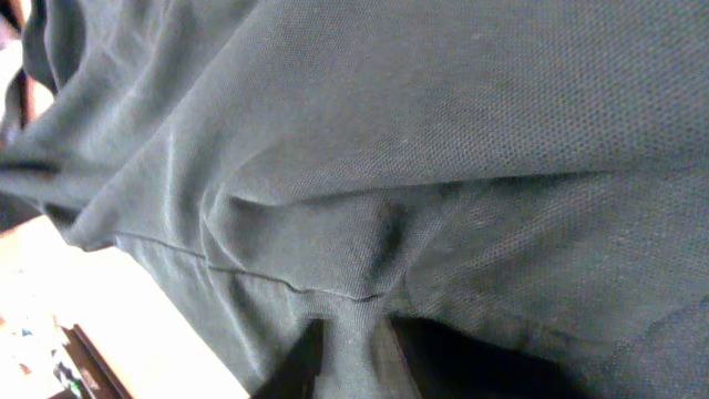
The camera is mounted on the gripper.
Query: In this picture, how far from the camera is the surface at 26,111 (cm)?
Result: 39.3
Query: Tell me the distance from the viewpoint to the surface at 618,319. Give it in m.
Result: 0.084
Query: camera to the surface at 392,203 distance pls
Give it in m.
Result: 0.112
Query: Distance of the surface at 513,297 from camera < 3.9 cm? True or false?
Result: False
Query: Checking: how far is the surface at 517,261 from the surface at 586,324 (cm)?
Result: 2.1
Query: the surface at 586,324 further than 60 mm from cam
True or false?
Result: True
